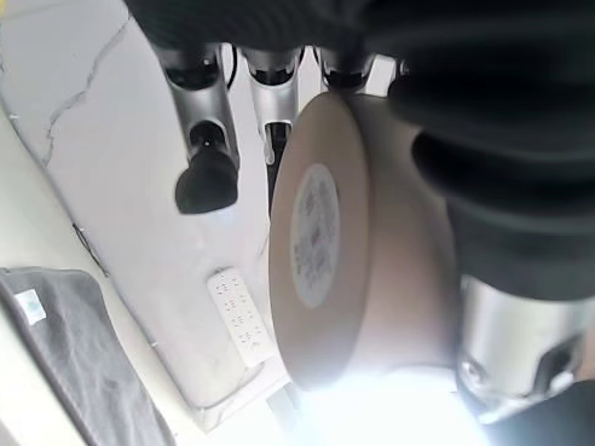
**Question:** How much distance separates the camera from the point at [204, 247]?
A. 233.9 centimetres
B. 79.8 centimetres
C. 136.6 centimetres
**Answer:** B

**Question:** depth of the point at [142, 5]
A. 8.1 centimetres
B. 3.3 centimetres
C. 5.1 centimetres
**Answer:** A

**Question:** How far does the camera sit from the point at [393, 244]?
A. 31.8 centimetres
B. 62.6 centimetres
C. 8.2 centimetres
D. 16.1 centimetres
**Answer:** C

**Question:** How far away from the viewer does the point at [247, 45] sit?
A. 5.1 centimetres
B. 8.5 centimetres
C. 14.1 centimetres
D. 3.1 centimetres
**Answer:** B

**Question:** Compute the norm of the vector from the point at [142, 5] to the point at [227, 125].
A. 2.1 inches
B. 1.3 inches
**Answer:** A

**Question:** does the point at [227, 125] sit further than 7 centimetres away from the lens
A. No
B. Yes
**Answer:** B

